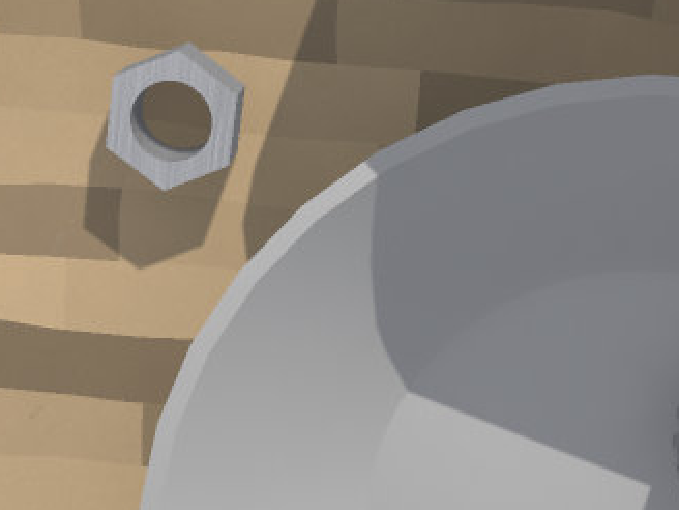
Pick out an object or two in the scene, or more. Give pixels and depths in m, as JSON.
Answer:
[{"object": "plate", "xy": [543, 508], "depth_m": 0.284}, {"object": "nut", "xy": [139, 137], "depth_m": 0.269}]

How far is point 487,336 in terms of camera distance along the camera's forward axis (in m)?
0.277

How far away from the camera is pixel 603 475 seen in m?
0.282

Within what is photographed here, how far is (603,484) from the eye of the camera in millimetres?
282

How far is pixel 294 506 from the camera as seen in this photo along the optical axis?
11.06 inches
